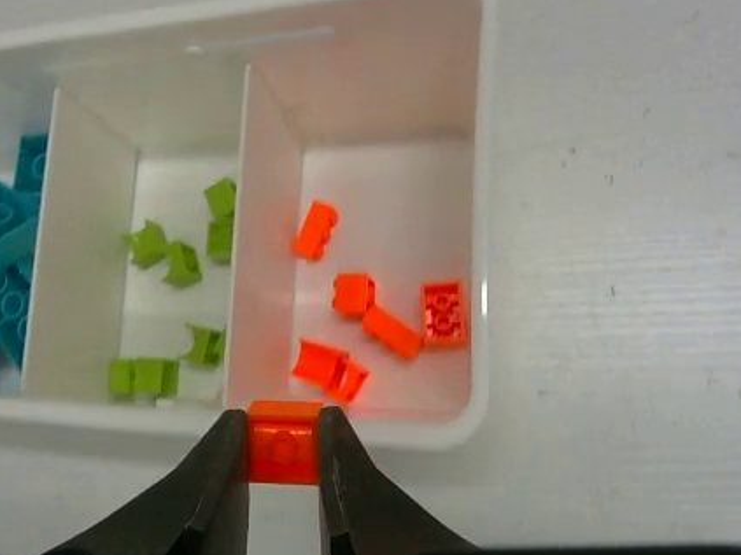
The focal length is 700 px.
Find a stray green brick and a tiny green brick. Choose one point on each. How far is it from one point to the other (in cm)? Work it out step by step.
Stray green brick: pixel (184, 272), depth ≈ 30.6 cm
Tiny green brick: pixel (223, 193), depth ≈ 30.3 cm
Gap across the image ≈ 3.8 cm
Depth gap = 30.6 - 30.3 = 0.3 cm
Distance = sqrt(gap across the image^2 + depth gap^2) = sqrt(3.8^2 + 0.3^2) = 3.8 cm
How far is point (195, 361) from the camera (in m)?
0.303
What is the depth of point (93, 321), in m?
0.306
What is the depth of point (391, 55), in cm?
24.3
